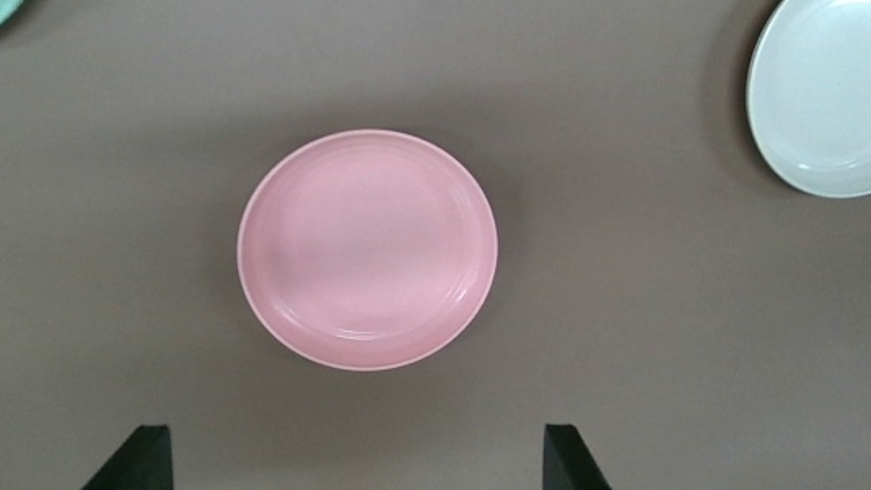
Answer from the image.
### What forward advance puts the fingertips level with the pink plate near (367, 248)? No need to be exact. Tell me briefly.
About 34 cm, forward only.

